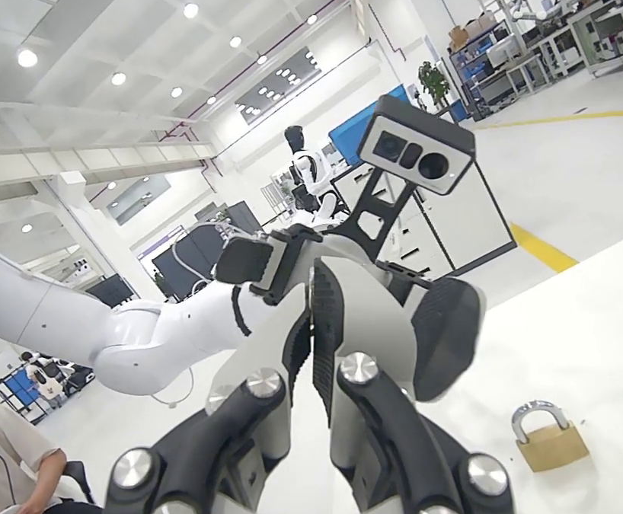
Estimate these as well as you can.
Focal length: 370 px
Q: How far away does pixel [235, 79] sit from the point where this was shot in meters? A rough figure will do. Leave out the unit.
A: 6.0
Q: How far away does pixel [601, 503] sit from the point where this was shot in meters? A rough figure will do. Leave out the unit.
A: 0.2
Q: How far away does pixel [554, 250] sit from the point where this was shot in meters? A rough figure will do. Leave out the unit.
A: 1.9
